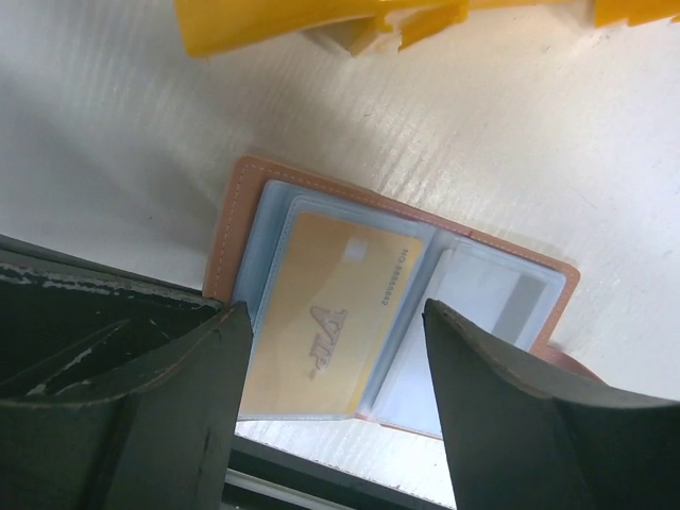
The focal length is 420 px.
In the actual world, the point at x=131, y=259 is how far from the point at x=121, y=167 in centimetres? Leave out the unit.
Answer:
3.6
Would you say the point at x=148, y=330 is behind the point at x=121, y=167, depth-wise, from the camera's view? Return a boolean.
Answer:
false
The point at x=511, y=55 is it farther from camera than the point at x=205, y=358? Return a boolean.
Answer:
true
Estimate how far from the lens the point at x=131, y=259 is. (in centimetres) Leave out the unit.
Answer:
16.4
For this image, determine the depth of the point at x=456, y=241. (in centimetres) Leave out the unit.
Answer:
17.5
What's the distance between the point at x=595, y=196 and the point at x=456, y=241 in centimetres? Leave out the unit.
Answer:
6.4
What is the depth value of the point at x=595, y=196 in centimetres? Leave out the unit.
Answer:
17.6
